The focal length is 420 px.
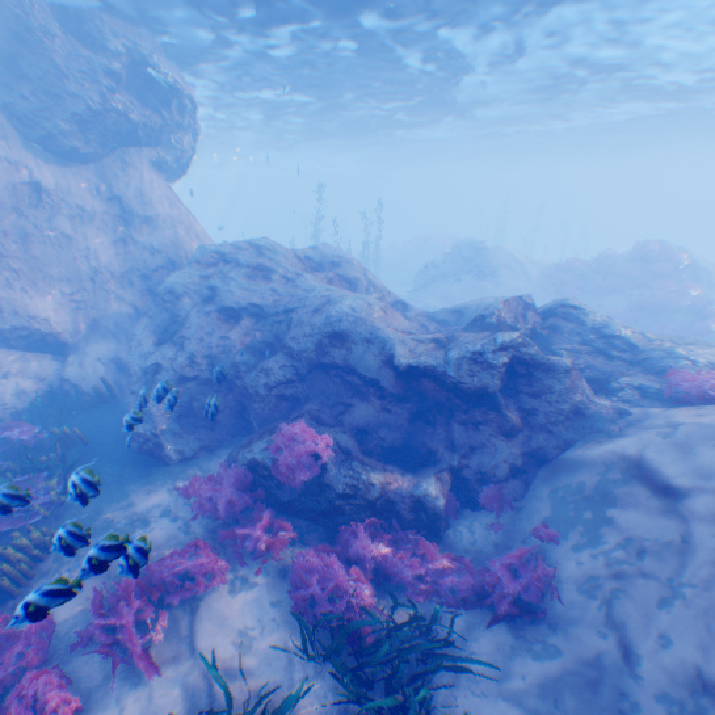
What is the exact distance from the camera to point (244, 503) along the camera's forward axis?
8168 mm

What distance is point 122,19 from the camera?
14.4 metres

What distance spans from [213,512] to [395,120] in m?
31.0

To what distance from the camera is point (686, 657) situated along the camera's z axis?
17.8ft

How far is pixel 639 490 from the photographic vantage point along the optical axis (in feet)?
23.2

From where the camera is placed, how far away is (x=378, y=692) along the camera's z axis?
18.9 ft

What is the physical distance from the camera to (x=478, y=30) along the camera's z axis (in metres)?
16.7

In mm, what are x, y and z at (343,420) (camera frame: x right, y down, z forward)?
(-359, 1481, 9663)

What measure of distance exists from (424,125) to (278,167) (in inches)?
1132

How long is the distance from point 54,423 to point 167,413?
3.69 meters

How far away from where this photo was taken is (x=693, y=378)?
9192 mm

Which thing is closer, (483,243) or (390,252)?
(483,243)

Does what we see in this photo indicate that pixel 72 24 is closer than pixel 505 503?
No

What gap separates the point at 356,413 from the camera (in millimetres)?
9618

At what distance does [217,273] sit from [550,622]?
11.9 meters

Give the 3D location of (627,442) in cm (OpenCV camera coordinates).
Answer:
(488, 157, 786)

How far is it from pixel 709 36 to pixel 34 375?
27.5m

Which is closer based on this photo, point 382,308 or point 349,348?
point 349,348

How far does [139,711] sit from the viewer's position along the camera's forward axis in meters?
5.27

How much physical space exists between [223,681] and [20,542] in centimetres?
460

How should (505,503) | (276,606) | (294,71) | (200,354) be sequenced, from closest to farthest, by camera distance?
(276,606) < (505,503) < (200,354) < (294,71)

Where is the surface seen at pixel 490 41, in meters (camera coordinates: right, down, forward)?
(5.21, -12.55, 17.72)

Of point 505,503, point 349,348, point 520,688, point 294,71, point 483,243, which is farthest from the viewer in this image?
point 483,243
